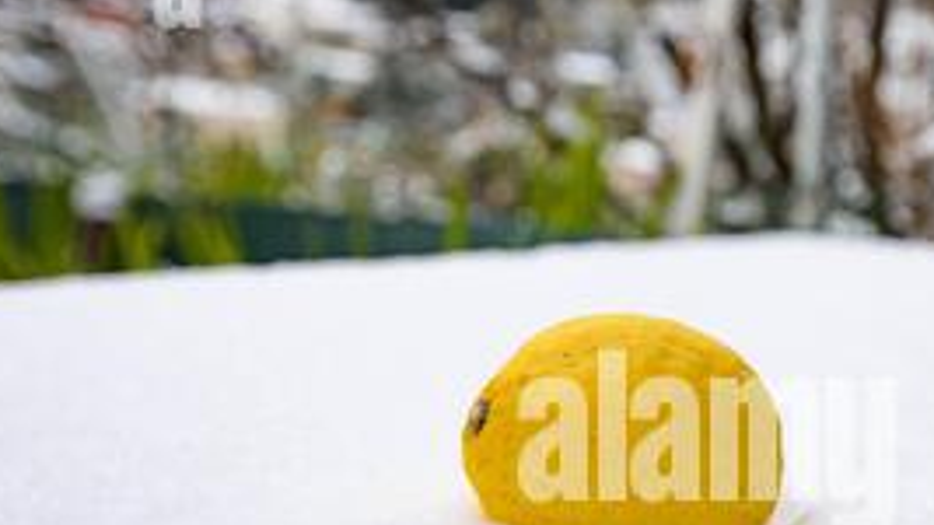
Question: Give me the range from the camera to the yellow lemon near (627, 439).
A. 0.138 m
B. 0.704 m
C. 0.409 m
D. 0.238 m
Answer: C

